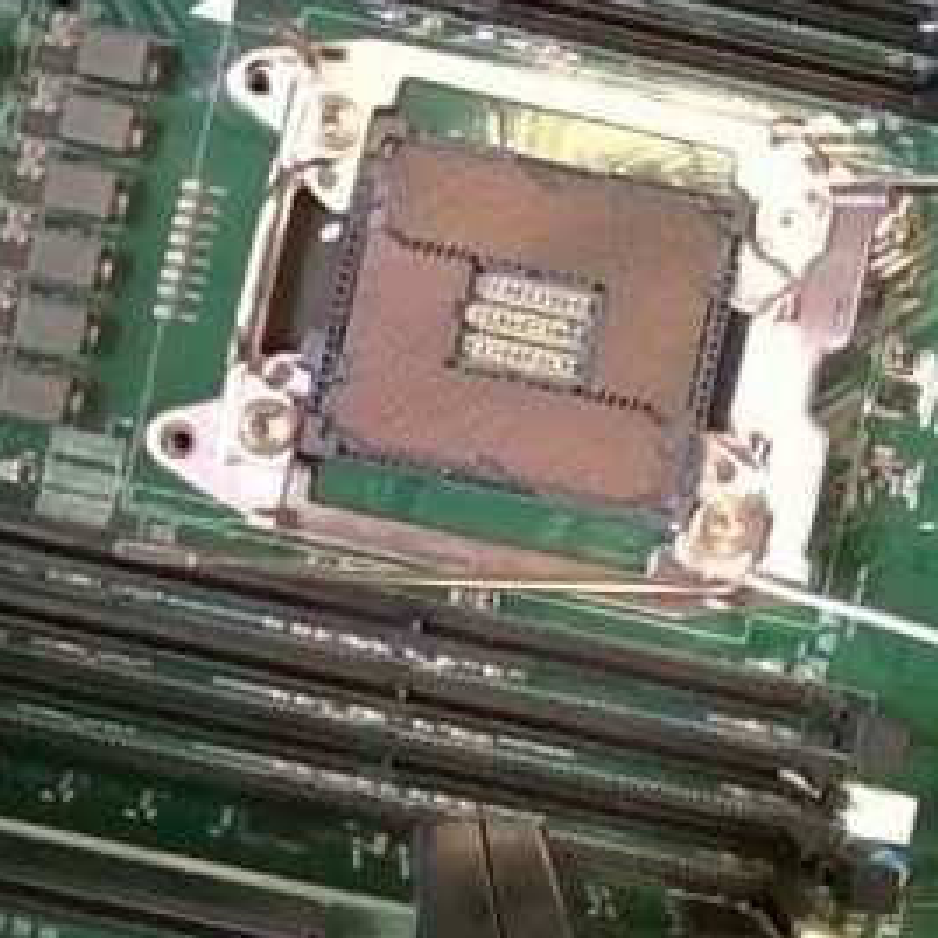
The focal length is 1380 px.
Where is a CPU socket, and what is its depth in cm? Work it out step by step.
Location: (526, 327)
Opposite edges: (340, 284), (715, 356)
Span in the image = √((715 − 340)² + (356 − 284)²) = 382 px
True span ≈ 5.8 cm
Distance from the camera = focal length × true span ÷ span in the image = 1380 × 5.8 ÷ 382 = 21.0 cm
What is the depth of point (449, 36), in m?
0.213
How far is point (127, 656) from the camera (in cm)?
20.6
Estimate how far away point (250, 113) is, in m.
0.211
